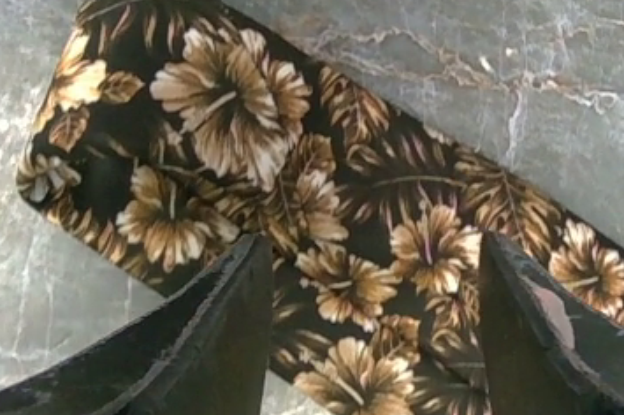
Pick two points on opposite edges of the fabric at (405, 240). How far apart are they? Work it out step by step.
Actual size ≈ 6.8 cm
Edges: (302, 389), (469, 150)
Size in the image = √((469 − 302)² + (389 − 150)²) = 292 px
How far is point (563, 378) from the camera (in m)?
0.08
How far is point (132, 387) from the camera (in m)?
0.08
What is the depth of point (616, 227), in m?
0.20
